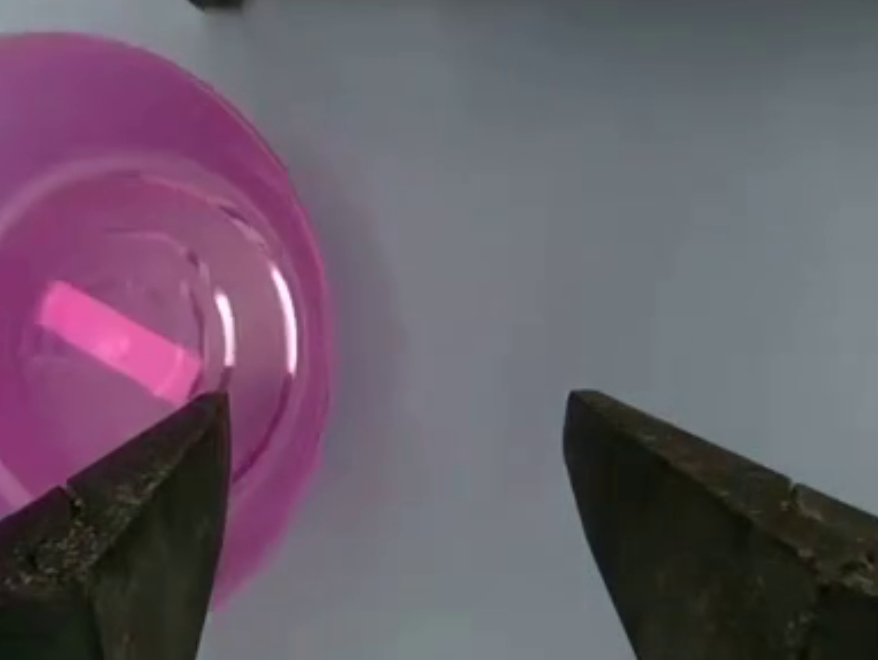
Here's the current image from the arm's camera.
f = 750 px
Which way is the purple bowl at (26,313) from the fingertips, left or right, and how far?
In the left-right direction, the purple bowl at (26,313) is displaced from the claw by 8.9 cm left.
